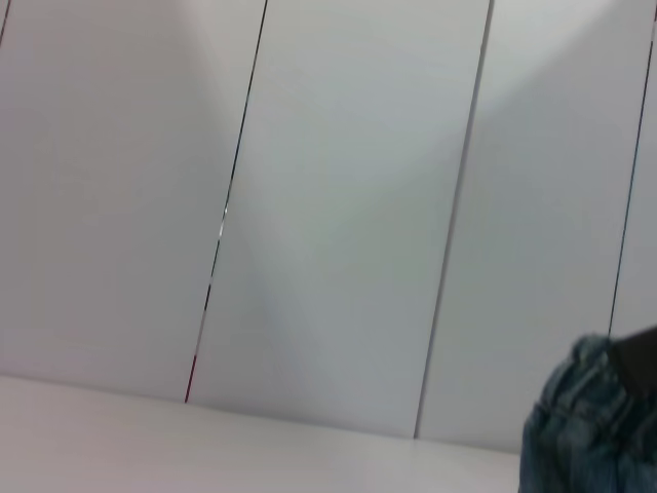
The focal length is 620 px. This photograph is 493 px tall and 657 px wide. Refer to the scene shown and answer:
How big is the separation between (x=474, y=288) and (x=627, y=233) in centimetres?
33.4

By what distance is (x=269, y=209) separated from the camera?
103.7cm

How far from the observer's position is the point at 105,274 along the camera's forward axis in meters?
0.979

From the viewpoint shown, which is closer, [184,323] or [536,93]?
[184,323]

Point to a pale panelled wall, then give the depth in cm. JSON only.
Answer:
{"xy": [339, 205], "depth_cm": 106.6}

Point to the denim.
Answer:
[575, 437]

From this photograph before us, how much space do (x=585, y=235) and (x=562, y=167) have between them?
135 millimetres

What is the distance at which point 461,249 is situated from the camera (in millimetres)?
1119

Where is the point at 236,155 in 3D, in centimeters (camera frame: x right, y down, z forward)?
(-14.0, -15.5, 103.0)

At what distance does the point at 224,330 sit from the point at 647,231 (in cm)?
81.8

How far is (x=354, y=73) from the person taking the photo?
108.1cm

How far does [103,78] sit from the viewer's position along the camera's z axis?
0.987 m

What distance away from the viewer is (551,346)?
115.7 centimetres

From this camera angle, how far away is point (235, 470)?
0.665 meters

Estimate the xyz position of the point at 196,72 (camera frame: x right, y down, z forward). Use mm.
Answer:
(-203, -288, 1020)

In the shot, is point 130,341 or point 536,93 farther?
point 536,93

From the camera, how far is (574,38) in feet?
3.927

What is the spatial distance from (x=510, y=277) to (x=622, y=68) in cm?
47.5
